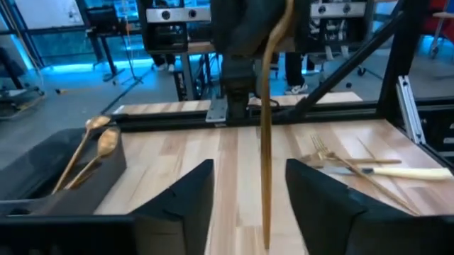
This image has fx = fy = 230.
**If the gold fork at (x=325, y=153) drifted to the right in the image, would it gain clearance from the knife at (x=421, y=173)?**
no

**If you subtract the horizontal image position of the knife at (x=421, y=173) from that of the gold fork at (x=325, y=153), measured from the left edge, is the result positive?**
no

